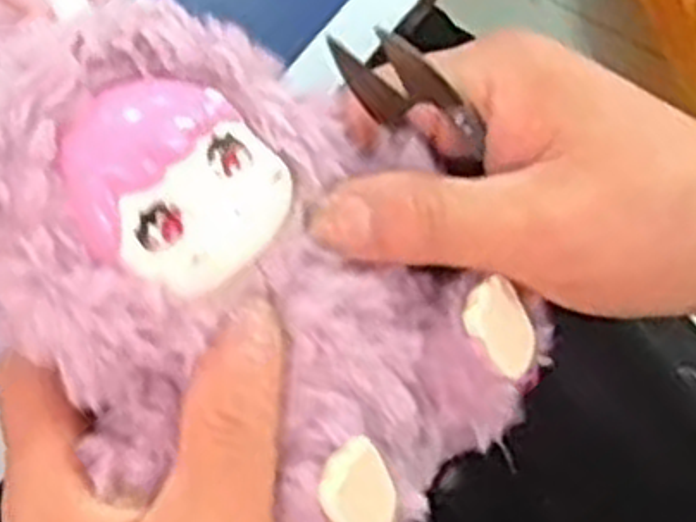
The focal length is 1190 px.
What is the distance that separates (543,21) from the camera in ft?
3.458

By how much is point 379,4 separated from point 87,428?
0.204m

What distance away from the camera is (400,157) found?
31.4 centimetres

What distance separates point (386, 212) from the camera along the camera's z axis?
298 millimetres

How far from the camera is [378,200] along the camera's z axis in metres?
0.298

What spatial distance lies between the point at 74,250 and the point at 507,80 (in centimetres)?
11.6

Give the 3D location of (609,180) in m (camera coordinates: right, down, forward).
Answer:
(0.063, -0.020, 0.296)

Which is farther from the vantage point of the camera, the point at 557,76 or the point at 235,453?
the point at 557,76

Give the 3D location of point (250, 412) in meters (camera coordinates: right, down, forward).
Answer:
(-0.022, 0.035, 0.275)

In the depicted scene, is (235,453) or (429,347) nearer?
(235,453)

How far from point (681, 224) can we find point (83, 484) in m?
0.157

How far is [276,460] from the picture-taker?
0.917 feet

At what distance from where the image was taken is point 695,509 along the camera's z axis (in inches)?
18.66

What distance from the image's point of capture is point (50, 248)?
27.3 cm

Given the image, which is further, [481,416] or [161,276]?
[481,416]

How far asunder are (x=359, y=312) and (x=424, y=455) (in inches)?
1.59

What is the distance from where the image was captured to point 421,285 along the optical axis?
1.015 ft

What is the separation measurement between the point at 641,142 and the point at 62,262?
0.145 metres

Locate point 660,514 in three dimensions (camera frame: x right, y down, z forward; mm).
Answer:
(121, 98, 477)

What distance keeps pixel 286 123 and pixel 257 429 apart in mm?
78

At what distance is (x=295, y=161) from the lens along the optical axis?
0.295 meters
